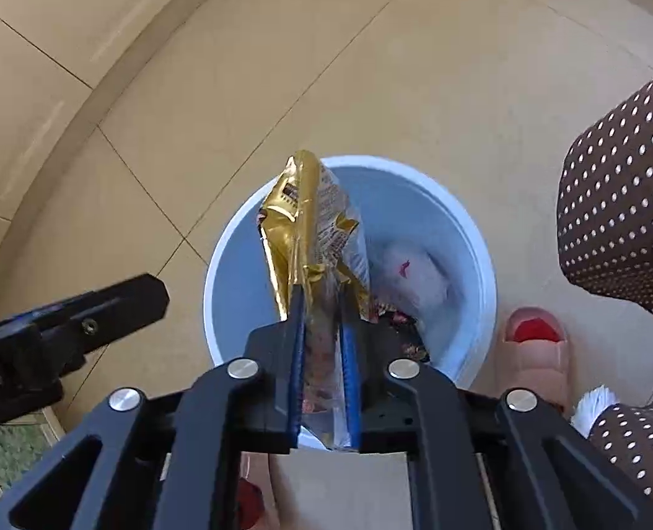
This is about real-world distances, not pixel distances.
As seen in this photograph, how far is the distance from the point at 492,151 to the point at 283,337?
0.546m

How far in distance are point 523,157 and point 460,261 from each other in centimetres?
29.8

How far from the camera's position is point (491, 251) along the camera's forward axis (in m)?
0.513

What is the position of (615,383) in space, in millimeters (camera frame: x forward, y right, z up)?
(422, 415, -195)

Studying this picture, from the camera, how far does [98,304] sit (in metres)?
0.110

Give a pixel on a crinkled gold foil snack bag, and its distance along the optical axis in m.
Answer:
(300,227), 0.120 m

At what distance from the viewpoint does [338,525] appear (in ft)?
1.668

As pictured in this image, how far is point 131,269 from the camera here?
0.702m

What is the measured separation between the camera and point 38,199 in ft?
2.668

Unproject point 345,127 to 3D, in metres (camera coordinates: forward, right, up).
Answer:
(0.612, 0.032, 0.230)

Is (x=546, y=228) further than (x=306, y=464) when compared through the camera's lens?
No

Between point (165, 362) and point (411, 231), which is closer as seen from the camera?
point (411, 231)

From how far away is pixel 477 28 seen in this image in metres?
0.566

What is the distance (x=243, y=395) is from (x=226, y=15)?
3.129 ft

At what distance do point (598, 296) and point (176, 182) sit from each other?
763 mm

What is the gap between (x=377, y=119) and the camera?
598mm

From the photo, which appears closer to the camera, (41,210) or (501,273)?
(501,273)

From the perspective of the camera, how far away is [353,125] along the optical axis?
0.609m

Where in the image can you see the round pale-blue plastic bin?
(468, 264)
